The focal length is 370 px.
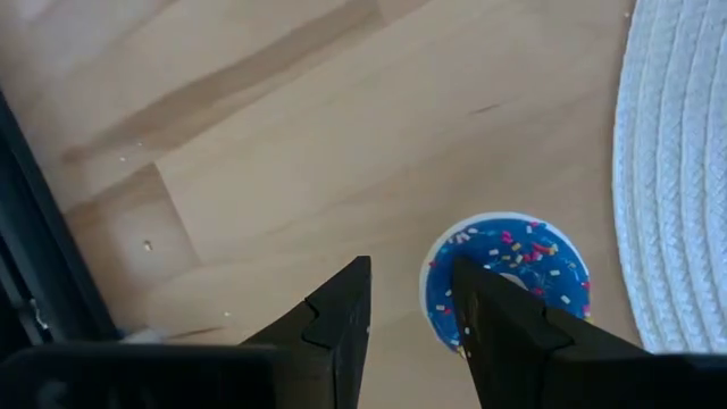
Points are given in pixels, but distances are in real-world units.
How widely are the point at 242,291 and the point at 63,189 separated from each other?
0.306ft

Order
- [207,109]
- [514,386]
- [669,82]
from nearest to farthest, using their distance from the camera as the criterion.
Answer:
[514,386] < [669,82] < [207,109]

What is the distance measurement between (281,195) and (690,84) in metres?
0.140

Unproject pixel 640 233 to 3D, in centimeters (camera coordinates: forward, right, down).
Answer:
(12.0, 9.0, 0.8)

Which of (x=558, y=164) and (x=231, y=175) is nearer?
(x=558, y=164)

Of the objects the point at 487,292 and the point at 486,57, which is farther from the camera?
the point at 486,57

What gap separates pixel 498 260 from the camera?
0.107 meters

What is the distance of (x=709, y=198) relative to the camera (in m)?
0.115

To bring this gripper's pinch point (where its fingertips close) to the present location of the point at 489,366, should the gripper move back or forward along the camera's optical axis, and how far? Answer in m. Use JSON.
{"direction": "back", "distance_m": 0.031}

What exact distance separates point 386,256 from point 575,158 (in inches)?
2.90

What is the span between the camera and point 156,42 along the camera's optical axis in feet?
0.464

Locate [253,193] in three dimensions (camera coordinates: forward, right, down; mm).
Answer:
(145, -45, -6)

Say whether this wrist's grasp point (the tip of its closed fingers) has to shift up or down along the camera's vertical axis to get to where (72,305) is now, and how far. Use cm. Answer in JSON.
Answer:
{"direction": "down", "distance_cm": 2.3}

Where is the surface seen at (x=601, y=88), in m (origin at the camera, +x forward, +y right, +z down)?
(0.117, 0.076, -0.039)

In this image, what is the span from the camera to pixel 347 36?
0.129 meters

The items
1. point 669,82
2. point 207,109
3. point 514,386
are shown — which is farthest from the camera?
point 207,109

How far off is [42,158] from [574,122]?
0.705 feet

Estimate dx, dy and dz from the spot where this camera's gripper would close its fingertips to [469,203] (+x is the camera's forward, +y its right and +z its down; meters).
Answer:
(0.022, 0.027, -0.021)

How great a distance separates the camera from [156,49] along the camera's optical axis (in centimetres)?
14.2

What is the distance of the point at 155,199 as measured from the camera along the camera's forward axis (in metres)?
0.154

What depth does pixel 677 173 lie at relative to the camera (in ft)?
0.380

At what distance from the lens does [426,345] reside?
144 mm

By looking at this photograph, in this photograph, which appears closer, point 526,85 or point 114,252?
point 526,85

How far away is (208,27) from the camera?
5.39 inches

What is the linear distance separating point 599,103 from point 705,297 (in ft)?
0.239

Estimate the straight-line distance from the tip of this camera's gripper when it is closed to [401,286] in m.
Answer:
0.034

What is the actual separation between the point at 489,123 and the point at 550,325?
0.079 m
